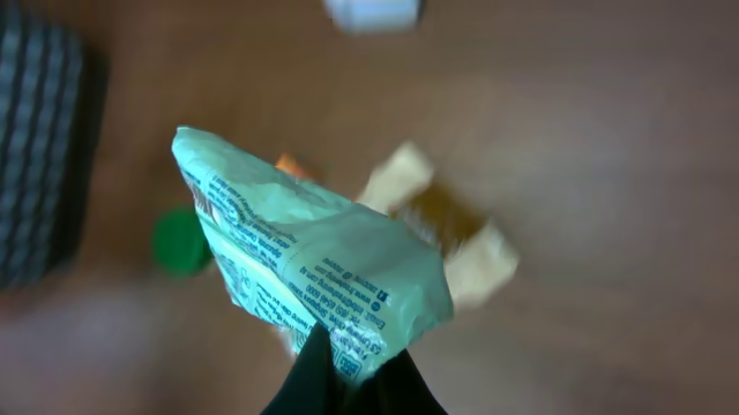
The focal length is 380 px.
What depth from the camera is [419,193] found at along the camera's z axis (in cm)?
36.9

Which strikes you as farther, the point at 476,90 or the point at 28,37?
the point at 28,37

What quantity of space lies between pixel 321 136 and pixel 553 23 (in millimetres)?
249

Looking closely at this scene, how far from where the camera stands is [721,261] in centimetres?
28.9

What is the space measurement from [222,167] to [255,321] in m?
0.356

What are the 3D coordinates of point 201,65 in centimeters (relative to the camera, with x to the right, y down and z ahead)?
(-21.0, -18.0, 47.6)

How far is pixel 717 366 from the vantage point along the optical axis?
28.6 centimetres

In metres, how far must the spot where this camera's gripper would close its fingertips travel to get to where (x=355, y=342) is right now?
0.021

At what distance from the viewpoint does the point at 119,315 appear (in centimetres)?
49.4

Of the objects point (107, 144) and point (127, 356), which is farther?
point (107, 144)

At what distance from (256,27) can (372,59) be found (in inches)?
6.31

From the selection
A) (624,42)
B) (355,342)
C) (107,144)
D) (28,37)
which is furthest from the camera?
(107,144)

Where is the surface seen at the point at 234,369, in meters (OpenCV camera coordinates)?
(-0.151, 0.189, 0.429)

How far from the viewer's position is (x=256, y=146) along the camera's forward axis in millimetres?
439

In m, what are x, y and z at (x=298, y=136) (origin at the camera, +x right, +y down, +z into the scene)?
(-0.076, -0.078, 0.421)

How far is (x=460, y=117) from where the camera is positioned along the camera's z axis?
14.30 inches

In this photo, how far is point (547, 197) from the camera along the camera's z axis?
0.333 metres

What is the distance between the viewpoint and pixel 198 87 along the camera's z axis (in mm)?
475

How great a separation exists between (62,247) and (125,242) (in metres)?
0.103

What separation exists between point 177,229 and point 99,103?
31.1cm

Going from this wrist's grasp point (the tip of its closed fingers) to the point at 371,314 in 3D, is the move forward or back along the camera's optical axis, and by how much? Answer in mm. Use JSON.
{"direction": "back", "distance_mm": 17}

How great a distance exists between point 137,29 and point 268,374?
1.621 feet

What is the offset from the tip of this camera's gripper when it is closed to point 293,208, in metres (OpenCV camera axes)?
(-0.020, -0.034, 0.009)

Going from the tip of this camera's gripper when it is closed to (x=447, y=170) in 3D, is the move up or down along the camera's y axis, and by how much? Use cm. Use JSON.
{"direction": "up", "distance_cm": 7.0}

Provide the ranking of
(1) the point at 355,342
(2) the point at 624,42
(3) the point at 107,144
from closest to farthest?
(1) the point at 355,342 → (2) the point at 624,42 → (3) the point at 107,144

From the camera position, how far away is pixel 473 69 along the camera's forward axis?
36.2 centimetres

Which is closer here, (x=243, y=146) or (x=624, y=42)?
(x=624, y=42)
